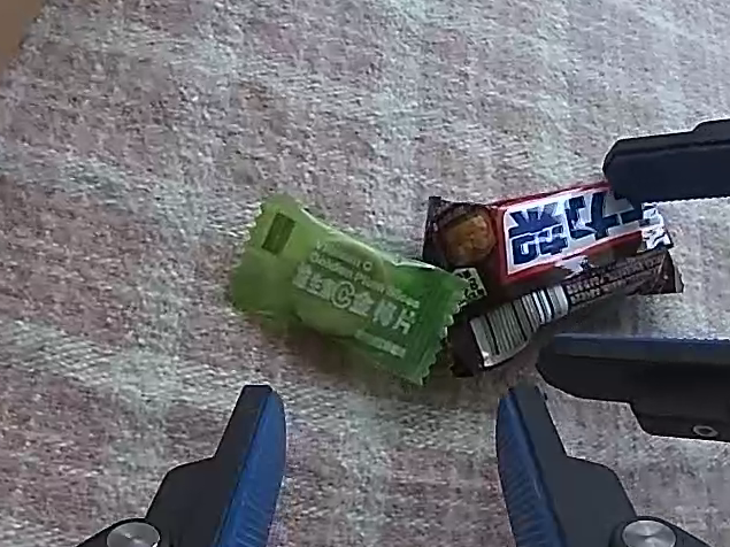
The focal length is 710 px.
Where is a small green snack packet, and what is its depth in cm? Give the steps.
Location: (300, 271)
Endpoints: (246, 245), (445, 336)
Size in the image = √((445 − 246)² + (336 − 245)²) = 219 px
Real size ≈ 4.7 cm
Depth = focal length × real size ÷ size in the image = 710 × 4.7 ÷ 219 = 15.2 cm
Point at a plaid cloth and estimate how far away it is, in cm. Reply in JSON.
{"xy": [332, 12], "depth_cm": 18.6}
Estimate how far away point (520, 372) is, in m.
0.168
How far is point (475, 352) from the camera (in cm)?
15.6
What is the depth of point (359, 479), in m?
0.145
